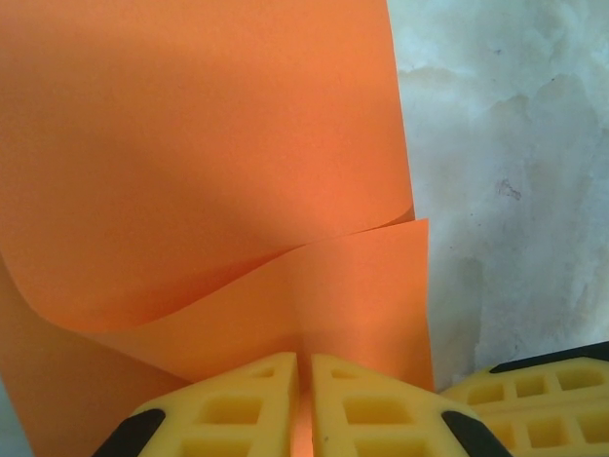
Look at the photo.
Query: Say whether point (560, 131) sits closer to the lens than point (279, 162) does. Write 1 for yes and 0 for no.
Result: 0
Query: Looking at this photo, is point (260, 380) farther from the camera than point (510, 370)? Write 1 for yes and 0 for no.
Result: 0
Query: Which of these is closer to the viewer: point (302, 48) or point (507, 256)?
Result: Point (302, 48) is nearer the lens.
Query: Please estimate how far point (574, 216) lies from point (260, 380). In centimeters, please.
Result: Somewhere around 14.4 cm.
